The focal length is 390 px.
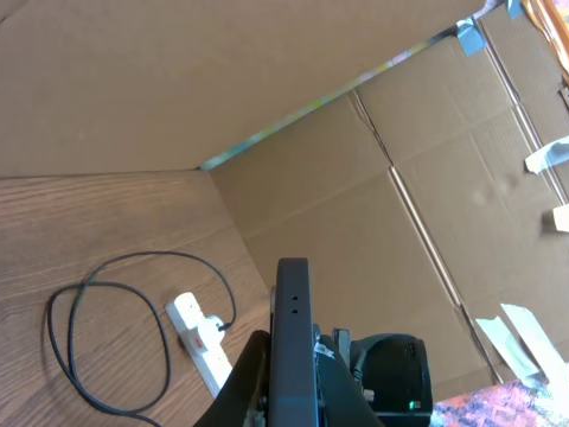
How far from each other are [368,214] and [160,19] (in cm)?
70.2

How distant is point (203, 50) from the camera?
18.45 inches

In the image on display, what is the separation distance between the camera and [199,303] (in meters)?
0.774

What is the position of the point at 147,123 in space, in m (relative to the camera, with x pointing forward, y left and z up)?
(0.593, 0.207, 0.136)

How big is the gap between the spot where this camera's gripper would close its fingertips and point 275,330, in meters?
0.015

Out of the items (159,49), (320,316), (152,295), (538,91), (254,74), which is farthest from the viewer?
(320,316)

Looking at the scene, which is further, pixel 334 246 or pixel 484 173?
pixel 334 246

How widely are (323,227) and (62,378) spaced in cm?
66.9

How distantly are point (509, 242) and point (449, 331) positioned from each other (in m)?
0.260

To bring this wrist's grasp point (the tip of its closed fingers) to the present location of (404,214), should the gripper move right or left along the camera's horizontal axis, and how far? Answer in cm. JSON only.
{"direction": "right", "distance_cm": 29.5}

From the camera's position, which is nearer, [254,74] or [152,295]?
[254,74]

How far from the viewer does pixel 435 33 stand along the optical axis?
86.5 cm

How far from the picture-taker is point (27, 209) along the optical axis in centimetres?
53.5

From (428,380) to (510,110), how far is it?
0.788 meters

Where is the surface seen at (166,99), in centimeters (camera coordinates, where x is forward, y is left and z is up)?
(54.6, 16.5, 16.1)

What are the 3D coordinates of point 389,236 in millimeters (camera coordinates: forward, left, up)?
(957, -264, -58)

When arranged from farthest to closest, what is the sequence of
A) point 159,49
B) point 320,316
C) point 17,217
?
point 320,316 > point 17,217 > point 159,49

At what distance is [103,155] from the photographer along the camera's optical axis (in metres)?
0.623

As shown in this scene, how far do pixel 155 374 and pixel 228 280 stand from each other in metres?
0.328

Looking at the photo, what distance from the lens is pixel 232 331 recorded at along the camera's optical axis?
32.60 inches

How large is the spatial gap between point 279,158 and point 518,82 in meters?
0.586

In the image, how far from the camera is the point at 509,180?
86.9 centimetres

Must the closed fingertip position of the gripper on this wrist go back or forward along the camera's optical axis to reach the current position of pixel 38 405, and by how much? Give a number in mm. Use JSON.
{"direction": "forward", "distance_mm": 338}

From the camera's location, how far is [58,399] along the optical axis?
1.494 ft

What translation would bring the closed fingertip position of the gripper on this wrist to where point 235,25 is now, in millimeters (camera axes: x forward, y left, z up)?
(355, 60, 253)

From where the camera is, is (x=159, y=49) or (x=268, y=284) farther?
(x=268, y=284)

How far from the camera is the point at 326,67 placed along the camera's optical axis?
2.409 feet
